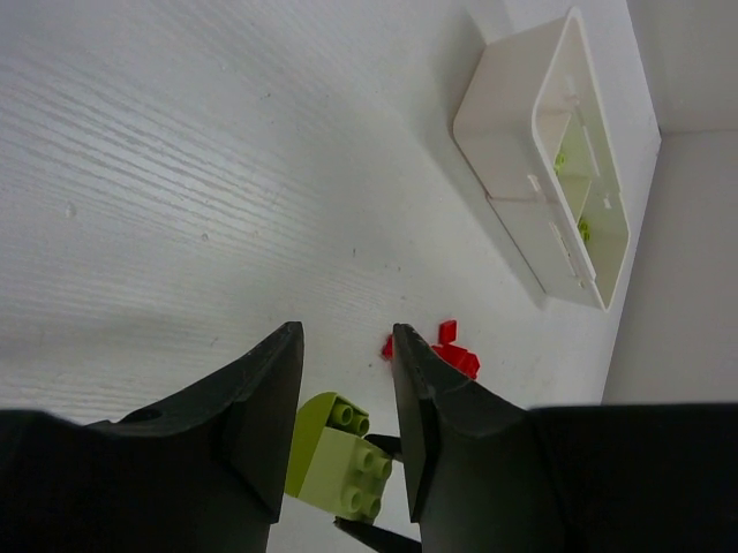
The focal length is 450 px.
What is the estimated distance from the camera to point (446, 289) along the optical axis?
0.331m

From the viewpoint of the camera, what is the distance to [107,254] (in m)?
0.159

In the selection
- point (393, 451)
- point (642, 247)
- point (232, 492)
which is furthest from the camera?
point (642, 247)

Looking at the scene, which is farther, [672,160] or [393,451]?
[672,160]

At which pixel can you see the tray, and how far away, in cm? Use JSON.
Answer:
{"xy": [507, 128], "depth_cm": 26.5}

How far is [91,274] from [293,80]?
120 mm

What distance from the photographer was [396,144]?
0.264 m

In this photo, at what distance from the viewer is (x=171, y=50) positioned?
16.4 cm

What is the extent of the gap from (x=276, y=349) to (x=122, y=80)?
11.3cm

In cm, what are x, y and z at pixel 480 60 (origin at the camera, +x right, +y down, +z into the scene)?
(7.7, -15.7, 31.6)

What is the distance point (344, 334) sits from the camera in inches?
10.08

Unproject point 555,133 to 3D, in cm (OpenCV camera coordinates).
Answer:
(14.2, -11.6, 34.5)

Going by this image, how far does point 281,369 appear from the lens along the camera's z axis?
115 millimetres

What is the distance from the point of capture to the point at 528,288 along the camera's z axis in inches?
17.44

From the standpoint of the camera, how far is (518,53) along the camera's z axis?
0.283 m

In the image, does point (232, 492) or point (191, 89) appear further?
point (191, 89)

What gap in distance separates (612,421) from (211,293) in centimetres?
18.0

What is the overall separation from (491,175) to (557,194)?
4.7 centimetres
